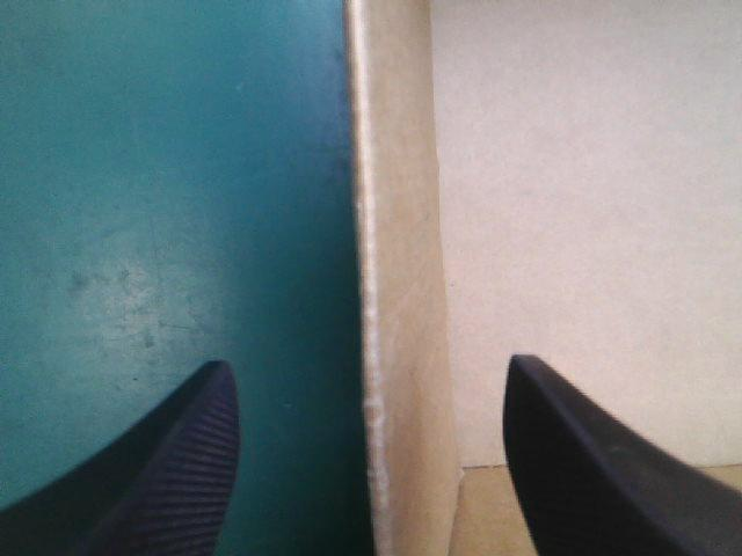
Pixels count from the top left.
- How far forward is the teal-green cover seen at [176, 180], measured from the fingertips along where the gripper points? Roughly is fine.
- 10 centimeters
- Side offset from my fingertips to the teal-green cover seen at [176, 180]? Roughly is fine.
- Left 7 centimeters
